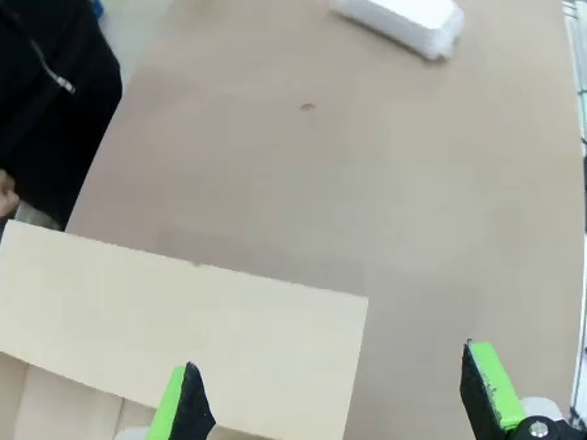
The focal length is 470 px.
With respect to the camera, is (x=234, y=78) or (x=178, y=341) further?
(x=234, y=78)

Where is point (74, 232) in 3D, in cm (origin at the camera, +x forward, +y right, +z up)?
(51.2, -25.6, -1.3)

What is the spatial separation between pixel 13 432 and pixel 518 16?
34.27 inches

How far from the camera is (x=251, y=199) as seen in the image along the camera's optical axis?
518 mm

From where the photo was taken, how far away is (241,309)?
1.177 feet

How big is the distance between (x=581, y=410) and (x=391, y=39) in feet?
1.912

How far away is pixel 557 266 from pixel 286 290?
0.326 m

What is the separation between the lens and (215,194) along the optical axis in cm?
52.1

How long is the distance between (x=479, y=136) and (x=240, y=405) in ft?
1.359

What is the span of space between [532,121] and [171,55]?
487mm

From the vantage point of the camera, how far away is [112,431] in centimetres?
42.3

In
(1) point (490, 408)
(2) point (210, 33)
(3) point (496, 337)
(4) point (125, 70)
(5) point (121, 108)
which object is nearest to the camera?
(1) point (490, 408)

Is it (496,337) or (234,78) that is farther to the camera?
(234,78)

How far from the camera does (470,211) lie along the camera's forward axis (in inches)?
19.82

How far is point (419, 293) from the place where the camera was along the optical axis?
0.473 m

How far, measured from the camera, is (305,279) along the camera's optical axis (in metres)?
0.483

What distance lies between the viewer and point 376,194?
51.4 centimetres

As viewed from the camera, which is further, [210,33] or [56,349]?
[210,33]

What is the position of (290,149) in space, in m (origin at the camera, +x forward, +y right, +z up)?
(0.538, -0.003, 0.082)

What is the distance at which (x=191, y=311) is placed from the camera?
0.360m

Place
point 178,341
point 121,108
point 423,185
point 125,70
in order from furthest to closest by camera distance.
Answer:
point 125,70
point 121,108
point 423,185
point 178,341

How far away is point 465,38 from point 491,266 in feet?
1.071

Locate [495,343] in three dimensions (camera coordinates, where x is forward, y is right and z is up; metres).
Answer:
(0.451, 0.211, -0.129)
